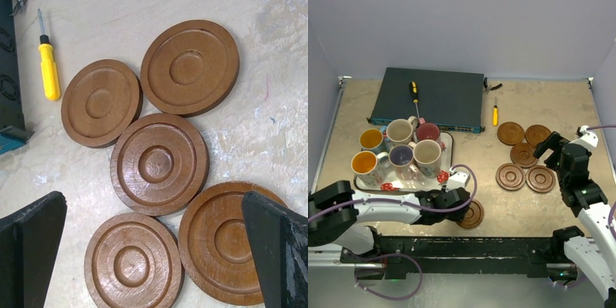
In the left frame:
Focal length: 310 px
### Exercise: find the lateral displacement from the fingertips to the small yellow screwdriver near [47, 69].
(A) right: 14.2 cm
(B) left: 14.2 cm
B

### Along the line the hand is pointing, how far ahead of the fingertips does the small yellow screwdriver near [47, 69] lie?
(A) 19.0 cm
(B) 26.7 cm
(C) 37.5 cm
B

